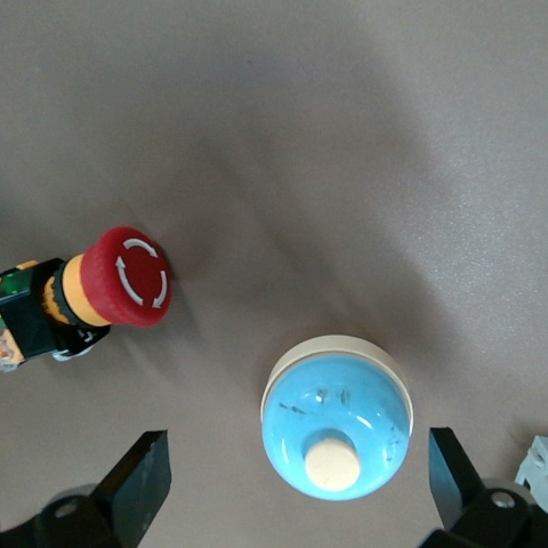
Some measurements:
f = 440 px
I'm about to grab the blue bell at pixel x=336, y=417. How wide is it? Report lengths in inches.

2 in, roughly.

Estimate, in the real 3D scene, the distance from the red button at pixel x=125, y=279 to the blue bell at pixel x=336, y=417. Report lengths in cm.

Just about 9 cm.

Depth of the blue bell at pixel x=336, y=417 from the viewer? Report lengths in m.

0.16 m.

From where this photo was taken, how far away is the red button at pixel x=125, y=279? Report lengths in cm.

The depth is 15 cm.

